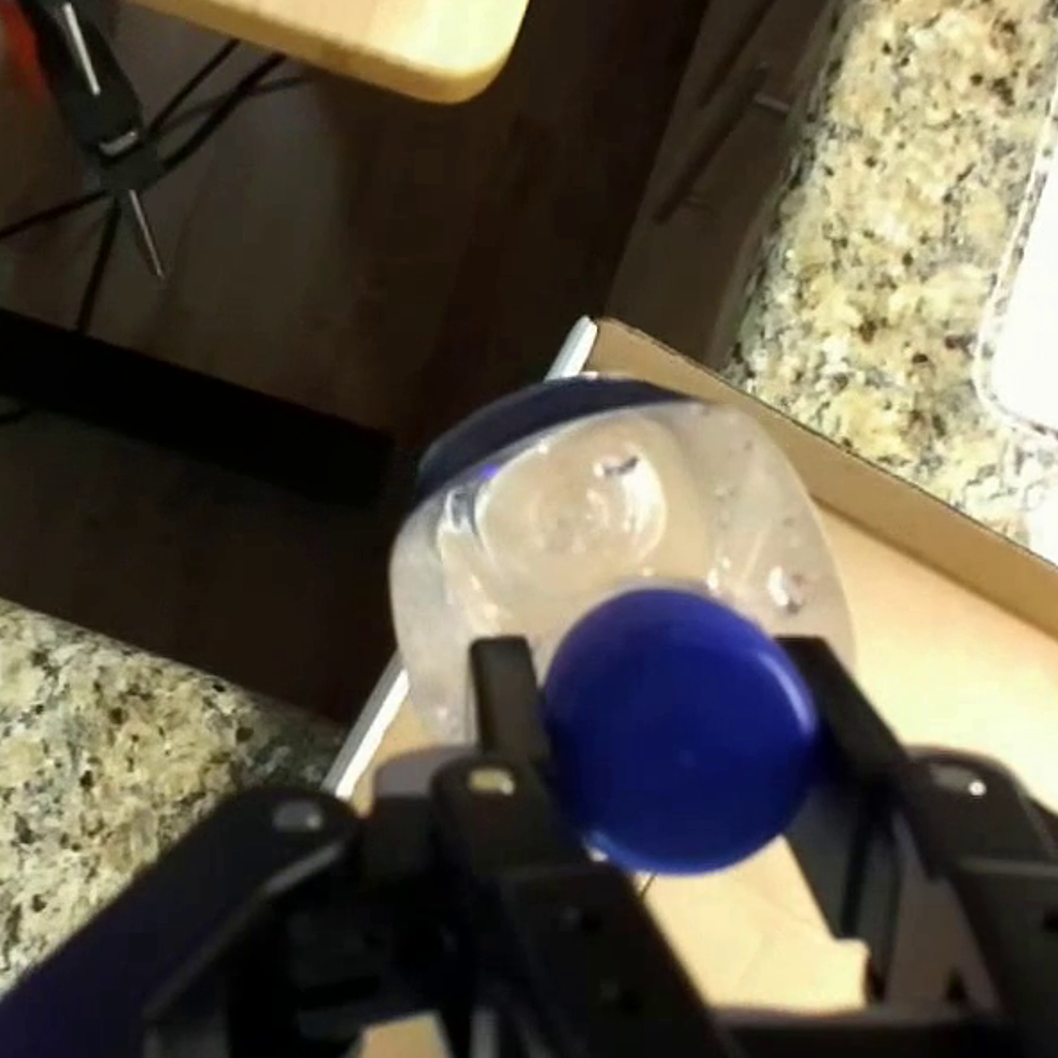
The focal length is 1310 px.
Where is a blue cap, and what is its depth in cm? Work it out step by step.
Pixel: (680, 713)
Edges: (659, 588), (707, 870)
Span in pixels = √((707 - 659)² + (870 - 588)²) = 286 px
True span ≈ 3.3 cm
Distance = focal length · true span / span in pixels = 1310 · 3.3 / 286 = 15.1 cm
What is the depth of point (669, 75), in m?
1.345
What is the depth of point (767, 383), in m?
0.485
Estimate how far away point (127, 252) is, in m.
1.272
